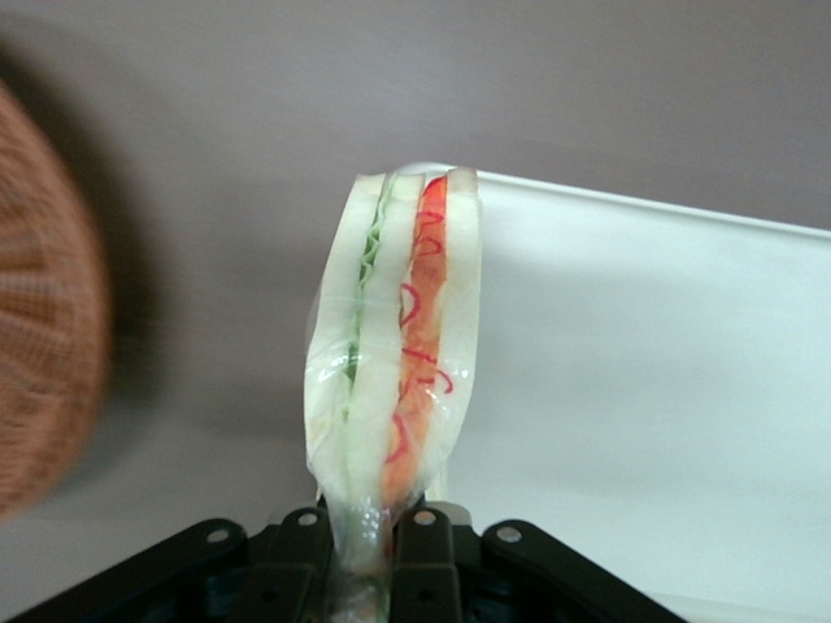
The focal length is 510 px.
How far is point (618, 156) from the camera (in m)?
0.259
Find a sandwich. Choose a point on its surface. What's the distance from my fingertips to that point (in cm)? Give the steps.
Where the fingertips would meet: pixel (381, 479), depth ≈ 16.3 cm
Sandwich: pixel (391, 377), depth ≈ 14.6 cm
Forward = object depth − fingertip depth = 14.6 − 16.3 = -1.7 cm
Right of the fingertips ≈ 0.4 cm
Down from the fingertips ≈ -3.5 cm
Total distance = √(forward² + right² + down²) = √((-1.7)² + 0.4² + (-3.5)²) = 3.9 cm
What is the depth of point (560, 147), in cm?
25.9
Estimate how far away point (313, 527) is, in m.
0.114
